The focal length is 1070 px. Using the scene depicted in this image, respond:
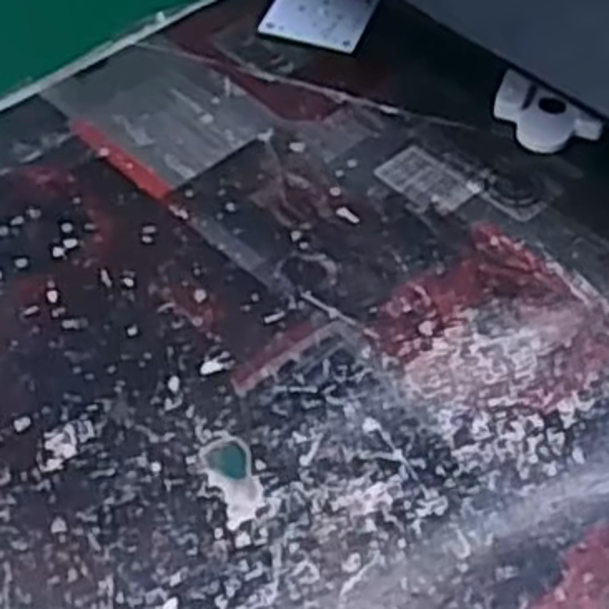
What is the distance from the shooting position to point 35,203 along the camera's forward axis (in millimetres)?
395

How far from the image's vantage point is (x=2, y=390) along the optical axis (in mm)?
343

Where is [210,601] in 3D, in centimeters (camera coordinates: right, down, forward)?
(-2.6, 8.2, 29.4)

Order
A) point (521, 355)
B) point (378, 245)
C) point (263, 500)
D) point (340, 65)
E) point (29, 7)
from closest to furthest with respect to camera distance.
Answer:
point (263, 500) < point (521, 355) < point (378, 245) < point (340, 65) < point (29, 7)

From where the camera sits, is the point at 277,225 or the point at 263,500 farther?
the point at 277,225

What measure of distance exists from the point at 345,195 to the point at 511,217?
62 millimetres

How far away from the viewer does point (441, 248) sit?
0.38 metres

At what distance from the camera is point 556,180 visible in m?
0.40

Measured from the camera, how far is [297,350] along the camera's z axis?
1.143 feet

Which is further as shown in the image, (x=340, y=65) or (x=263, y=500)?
(x=340, y=65)

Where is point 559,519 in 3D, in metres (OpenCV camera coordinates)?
(0.074, 0.063, 0.304)

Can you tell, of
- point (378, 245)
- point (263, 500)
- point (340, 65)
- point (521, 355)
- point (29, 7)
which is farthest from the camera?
point (29, 7)

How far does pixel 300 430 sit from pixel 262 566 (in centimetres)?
4.7

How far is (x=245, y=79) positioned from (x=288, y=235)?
0.294ft

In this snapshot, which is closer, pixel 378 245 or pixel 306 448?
pixel 306 448

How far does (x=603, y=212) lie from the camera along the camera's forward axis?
38.6 cm

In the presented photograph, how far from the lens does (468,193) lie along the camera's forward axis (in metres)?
0.40

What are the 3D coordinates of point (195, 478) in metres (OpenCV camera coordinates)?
(-0.032, 0.052, 0.319)

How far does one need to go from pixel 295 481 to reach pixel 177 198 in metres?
0.13

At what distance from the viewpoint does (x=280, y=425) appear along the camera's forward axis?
1.081 ft

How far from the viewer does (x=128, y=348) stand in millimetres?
351

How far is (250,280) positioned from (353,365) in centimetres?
5.1

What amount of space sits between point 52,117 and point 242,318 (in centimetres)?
12.9
